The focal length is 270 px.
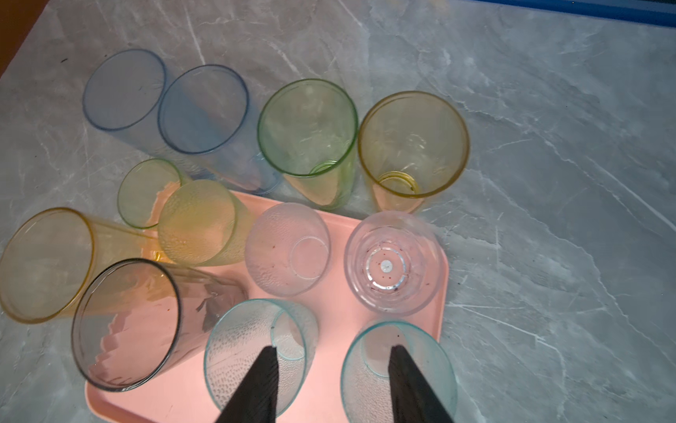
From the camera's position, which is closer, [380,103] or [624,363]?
[380,103]

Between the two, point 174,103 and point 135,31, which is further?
point 135,31

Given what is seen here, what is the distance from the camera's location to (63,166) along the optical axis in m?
0.40

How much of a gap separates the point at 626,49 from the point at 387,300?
1.449 ft

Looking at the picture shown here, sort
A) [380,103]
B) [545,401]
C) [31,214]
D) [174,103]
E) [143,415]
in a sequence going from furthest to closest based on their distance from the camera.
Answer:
[31,214] > [143,415] > [545,401] > [174,103] > [380,103]

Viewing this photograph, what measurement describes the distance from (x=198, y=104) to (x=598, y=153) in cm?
45.7

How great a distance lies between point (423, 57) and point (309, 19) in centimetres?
18.8

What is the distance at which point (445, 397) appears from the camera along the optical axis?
0.18m

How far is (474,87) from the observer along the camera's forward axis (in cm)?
36.1

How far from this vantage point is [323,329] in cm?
30.5

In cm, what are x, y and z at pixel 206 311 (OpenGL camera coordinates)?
(-10.8, -7.7, -21.9)

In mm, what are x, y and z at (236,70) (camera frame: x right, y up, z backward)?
(-157, 203, -410)

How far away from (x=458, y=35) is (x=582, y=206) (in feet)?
0.88

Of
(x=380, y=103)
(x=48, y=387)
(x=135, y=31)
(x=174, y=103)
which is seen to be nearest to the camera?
(x=380, y=103)

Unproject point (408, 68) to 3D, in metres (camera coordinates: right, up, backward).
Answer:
(0.101, 0.191, -0.379)

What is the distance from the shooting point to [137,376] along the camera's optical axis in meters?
0.19

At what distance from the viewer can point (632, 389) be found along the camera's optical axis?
0.26m

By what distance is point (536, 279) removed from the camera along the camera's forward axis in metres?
0.30

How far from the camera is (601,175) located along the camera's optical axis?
31.5cm

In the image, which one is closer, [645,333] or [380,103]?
[380,103]

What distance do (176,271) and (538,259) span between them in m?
0.36

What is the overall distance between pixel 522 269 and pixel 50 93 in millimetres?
742

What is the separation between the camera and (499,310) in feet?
0.96
